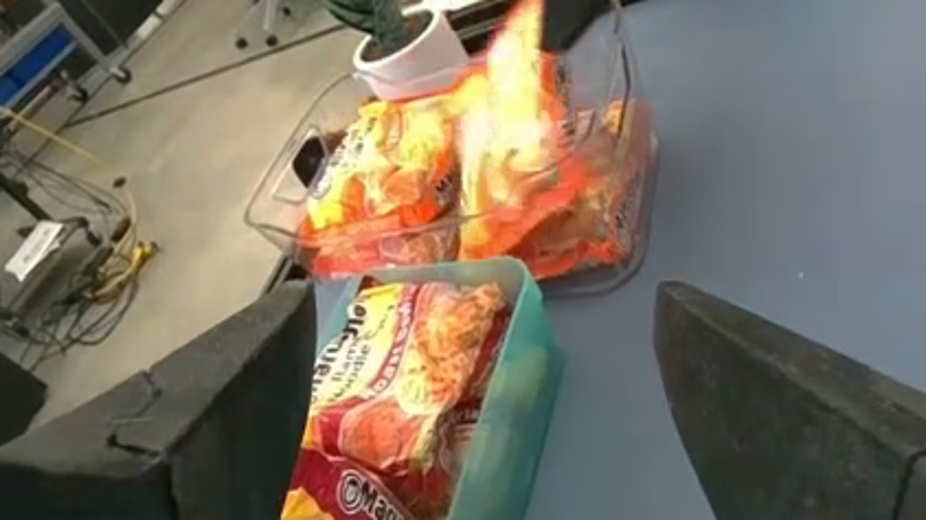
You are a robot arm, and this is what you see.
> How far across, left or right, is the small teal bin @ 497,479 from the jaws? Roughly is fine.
22 millimeters right.
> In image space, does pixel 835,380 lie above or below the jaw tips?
Below.
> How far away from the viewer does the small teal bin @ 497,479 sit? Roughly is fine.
318 millimeters.
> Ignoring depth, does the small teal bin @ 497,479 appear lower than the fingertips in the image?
Yes.
